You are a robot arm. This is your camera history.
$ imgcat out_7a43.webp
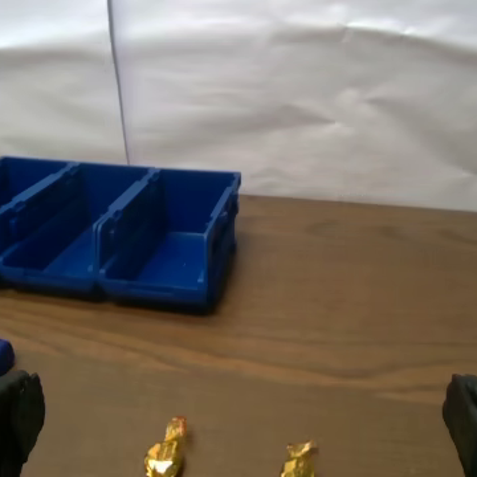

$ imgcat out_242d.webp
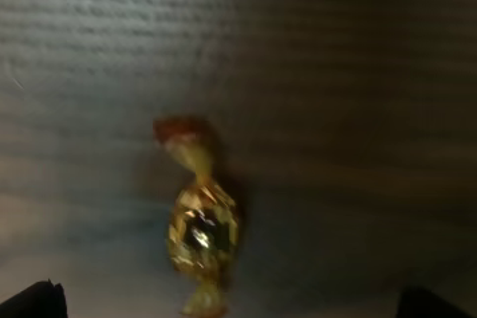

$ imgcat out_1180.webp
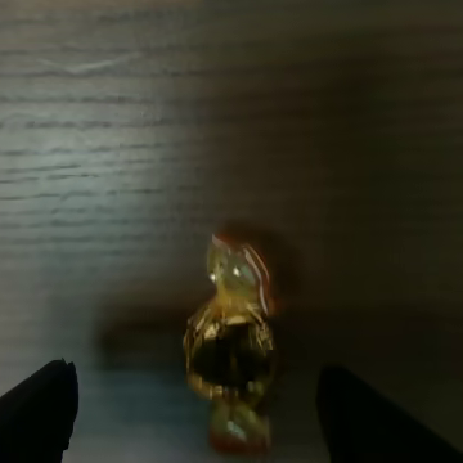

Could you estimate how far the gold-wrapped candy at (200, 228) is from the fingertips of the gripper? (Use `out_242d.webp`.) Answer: roughly 0.020 m
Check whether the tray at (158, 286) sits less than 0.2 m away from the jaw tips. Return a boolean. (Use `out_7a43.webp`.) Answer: false
